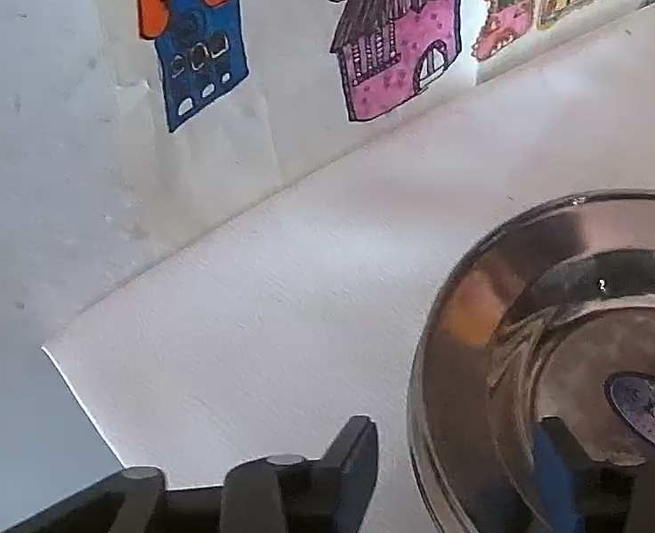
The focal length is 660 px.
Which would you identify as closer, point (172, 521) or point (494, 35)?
point (172, 521)

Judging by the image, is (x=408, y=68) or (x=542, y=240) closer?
(x=542, y=240)

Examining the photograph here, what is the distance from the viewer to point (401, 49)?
288 mm

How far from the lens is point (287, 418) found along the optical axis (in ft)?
0.684

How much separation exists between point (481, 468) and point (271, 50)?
17.0 centimetres

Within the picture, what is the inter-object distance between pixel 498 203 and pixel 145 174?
14.0cm

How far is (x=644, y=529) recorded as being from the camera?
74mm

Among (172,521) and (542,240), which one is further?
(542,240)

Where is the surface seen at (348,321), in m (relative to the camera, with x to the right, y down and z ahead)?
(0.007, 0.019, 0.232)

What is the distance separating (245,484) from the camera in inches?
3.79

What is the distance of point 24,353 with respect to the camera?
23.8 cm

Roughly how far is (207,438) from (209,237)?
0.087m

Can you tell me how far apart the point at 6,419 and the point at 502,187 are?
0.749 ft

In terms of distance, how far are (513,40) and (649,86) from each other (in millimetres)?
79

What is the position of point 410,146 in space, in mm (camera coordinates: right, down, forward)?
(36, -53, 293)

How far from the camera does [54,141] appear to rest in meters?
0.205

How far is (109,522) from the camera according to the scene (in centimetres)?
9.5

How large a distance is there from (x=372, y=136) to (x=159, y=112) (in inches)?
4.24

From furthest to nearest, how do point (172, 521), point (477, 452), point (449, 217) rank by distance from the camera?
point (449, 217), point (477, 452), point (172, 521)

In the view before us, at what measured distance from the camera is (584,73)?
33.0 centimetres

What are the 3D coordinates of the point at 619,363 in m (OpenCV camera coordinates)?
(0.091, 0.031, 0.194)

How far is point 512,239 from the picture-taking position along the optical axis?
0.205 metres

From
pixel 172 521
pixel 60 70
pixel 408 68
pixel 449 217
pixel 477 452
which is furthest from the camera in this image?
pixel 408 68
